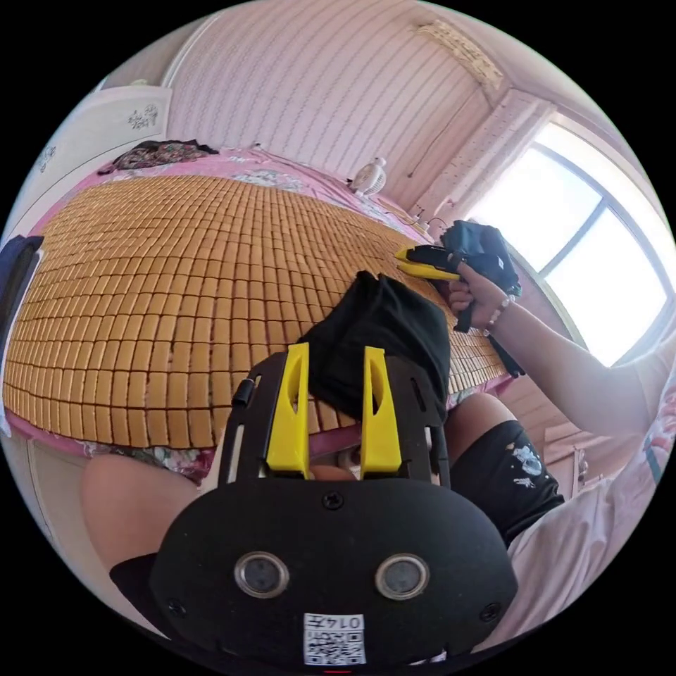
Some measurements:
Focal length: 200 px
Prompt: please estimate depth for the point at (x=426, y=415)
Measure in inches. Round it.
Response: 3 inches.

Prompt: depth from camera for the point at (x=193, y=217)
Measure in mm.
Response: 303 millimetres.

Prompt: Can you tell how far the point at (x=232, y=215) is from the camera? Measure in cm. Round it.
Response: 37 centimetres.

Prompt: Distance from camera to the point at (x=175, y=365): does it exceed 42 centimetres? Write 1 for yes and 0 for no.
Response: 0

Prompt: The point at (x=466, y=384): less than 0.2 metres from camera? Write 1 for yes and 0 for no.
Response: 0

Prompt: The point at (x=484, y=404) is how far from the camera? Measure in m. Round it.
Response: 0.37 metres.

